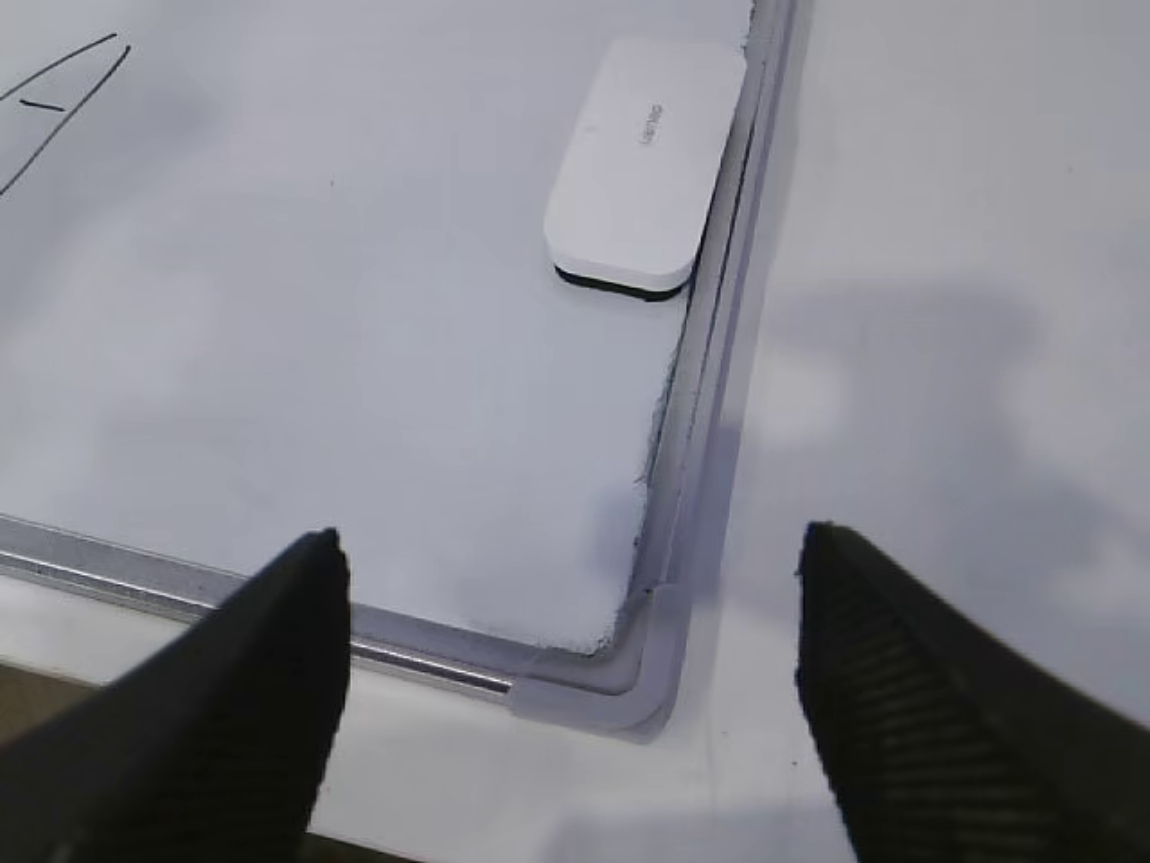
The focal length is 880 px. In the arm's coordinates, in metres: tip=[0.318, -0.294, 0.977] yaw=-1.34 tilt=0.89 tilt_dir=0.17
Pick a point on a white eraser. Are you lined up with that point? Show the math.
White eraser: pixel (629, 205)
Going straight down, the gripper lands at: (523, 731)
Offset right in the picture ~ 0.040 m
Offset up in the picture ~ 0.192 m
Picture right, in the arm's axes = (cos(yaw), sin(yaw)) = (cos(-1.34), sin(-1.34)) = (0.229, -0.973)
Picture up, in the arm's axes = (-sin(yaw), cos(yaw)) = (0.973, 0.229)
Move = offset right * picture right + offset up * picture up = 0.040 * (0.229, -0.973) + 0.192 * (0.973, 0.229) = (0.196, 0.005) m
Goal = tip + move = (0.318, -0.294) + (0.196, 0.005) = (0.514, -0.289) m
Length of the move = sqrt(0.196**2 + 0.005**2) = 0.196 m
Lined up (within 0.02 m)? 0.196 >= 0.02, so no
